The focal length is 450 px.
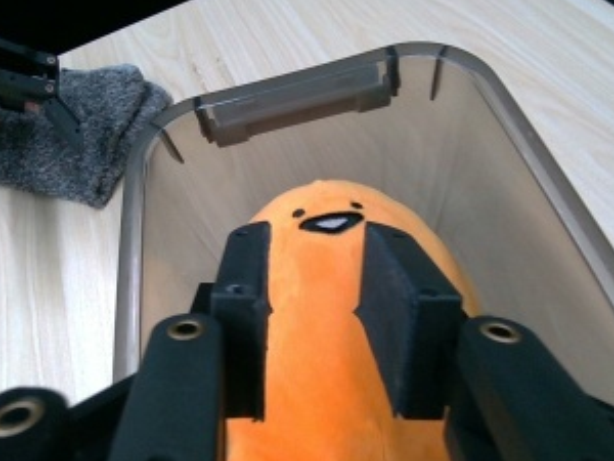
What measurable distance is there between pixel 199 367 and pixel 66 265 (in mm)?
316

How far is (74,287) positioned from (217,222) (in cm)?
14.5

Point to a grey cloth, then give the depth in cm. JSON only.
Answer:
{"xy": [58, 144], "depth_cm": 34.9}

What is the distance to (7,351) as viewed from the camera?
29.7cm

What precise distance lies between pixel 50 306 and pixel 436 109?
290mm

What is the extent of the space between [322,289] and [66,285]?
0.237 meters

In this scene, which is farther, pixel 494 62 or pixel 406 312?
pixel 494 62

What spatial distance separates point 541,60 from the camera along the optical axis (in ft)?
1.199

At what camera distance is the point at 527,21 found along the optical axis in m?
0.390

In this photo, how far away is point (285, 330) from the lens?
167mm

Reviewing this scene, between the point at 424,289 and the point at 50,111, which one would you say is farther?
the point at 50,111

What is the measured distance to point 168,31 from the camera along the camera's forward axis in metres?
0.459

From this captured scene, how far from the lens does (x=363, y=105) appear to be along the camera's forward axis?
22.5 centimetres

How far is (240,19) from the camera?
451 mm

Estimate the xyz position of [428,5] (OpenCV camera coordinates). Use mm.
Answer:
(113, -210, 421)

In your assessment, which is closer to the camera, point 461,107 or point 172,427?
point 172,427

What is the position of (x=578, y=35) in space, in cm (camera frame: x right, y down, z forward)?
(21.8, -15.7, 37.3)

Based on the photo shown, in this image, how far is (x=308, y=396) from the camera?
0.157 m
